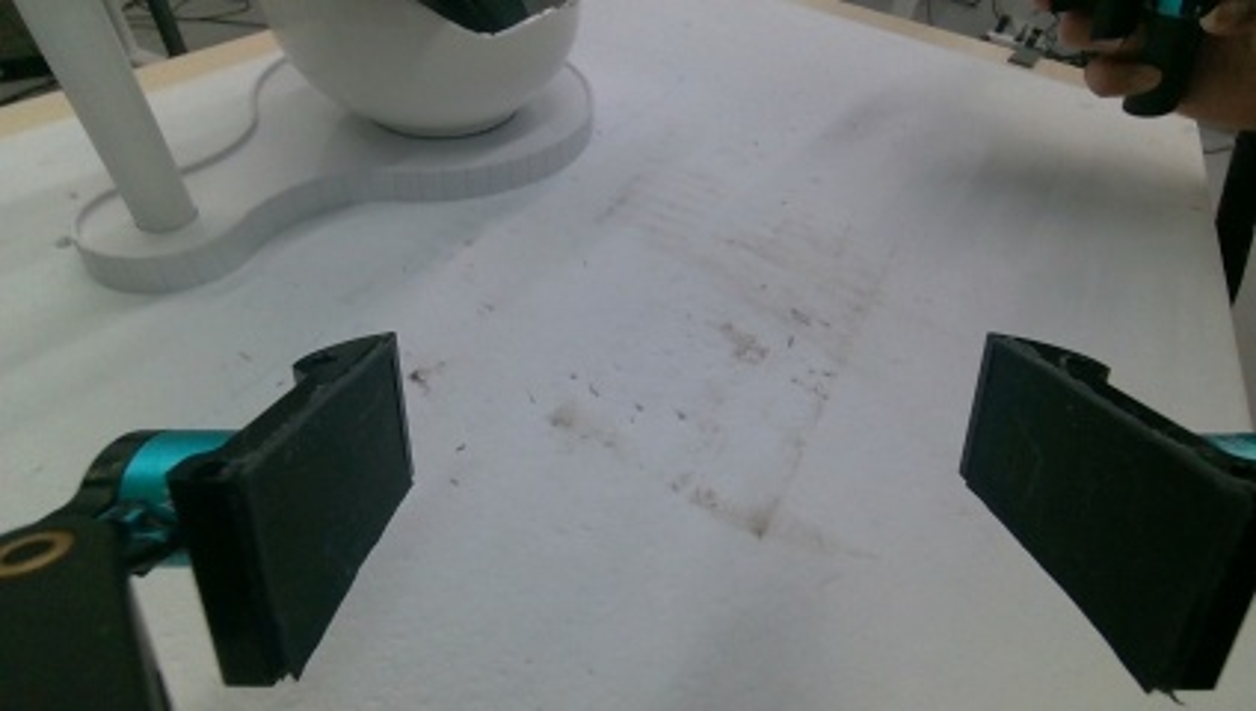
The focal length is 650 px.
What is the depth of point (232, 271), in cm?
24.0
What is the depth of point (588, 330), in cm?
23.7
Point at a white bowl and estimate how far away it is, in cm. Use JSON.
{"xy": [436, 81], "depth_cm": 25.3}
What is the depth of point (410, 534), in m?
0.174
